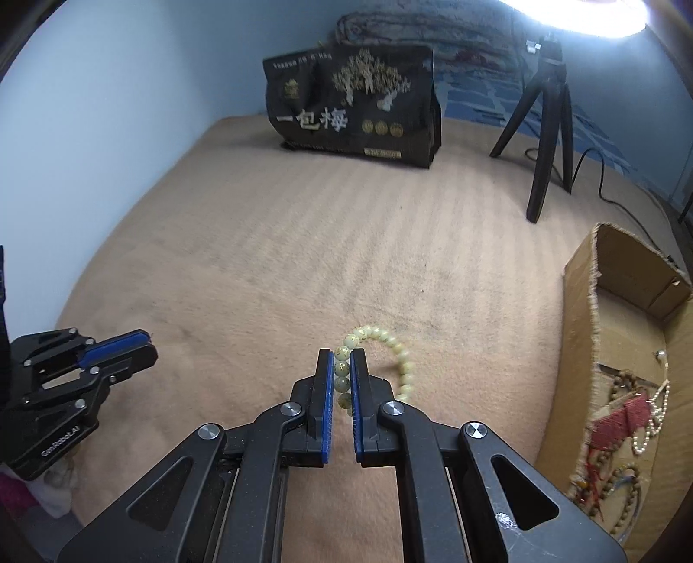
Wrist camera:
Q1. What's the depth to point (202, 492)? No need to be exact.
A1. 42 millimeters

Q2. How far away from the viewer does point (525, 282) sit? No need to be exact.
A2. 177 millimeters

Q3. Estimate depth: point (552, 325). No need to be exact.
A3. 152 millimeters

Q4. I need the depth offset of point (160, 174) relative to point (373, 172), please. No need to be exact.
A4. 117 millimeters

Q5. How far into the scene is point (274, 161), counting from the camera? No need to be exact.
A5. 335 millimeters

